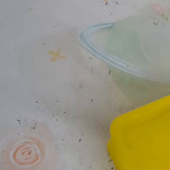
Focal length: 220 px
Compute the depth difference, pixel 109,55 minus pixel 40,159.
I'd say 3.0 inches.
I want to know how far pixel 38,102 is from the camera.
It's 12.6 inches away.
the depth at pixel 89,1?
Roughly 16.2 inches.
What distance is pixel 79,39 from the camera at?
14.7 inches.
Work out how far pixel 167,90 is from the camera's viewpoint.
About 13.8 inches from the camera.
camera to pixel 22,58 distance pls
It's about 13.6 inches away.
